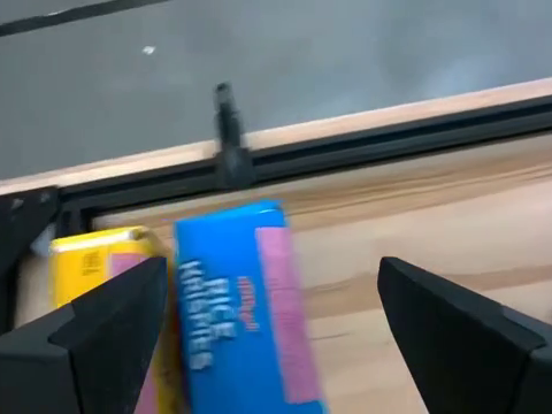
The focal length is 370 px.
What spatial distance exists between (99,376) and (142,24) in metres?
1.490

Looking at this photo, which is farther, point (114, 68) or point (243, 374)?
point (114, 68)

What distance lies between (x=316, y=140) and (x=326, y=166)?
18 mm

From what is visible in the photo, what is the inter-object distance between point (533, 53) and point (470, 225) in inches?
48.30

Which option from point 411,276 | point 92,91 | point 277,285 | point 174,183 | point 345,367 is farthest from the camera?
point 92,91

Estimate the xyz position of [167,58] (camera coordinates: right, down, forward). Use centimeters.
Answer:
(-37.3, -51.0, 124.7)

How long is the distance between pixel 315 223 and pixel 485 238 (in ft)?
0.351

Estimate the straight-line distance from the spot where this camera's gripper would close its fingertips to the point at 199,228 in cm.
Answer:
3.2

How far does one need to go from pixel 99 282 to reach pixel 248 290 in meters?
0.047

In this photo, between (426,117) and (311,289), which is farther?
(426,117)

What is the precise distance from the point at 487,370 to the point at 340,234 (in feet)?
0.594

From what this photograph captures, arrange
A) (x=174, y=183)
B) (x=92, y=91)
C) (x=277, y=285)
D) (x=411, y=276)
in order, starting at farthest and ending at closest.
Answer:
(x=92, y=91) > (x=174, y=183) > (x=277, y=285) > (x=411, y=276)

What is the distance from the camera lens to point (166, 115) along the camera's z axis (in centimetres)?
116.1

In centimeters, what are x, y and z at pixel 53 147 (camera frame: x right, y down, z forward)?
(-71.5, -19.1, 113.6)

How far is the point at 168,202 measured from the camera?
0.260m

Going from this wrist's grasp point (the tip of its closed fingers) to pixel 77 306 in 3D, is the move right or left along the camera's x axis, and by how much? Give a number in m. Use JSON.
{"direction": "left", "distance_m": 0.038}

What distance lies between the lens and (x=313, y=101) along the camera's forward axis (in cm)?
115.6

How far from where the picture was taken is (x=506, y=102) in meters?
0.269

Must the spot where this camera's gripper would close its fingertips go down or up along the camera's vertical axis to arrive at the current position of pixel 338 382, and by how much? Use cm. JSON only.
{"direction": "down", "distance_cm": 8.2}

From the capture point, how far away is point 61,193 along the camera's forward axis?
0.244 metres

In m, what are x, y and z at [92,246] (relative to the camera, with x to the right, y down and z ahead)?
(-0.061, 0.013, 0.118)

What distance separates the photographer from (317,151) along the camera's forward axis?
0.255 metres

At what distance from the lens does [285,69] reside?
47.43 inches

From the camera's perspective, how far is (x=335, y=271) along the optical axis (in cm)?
24.1

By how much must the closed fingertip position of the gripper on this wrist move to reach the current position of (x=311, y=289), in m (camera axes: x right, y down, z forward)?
(0.021, 0.032, 0.128)

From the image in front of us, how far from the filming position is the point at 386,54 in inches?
47.45

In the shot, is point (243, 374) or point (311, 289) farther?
point (311, 289)
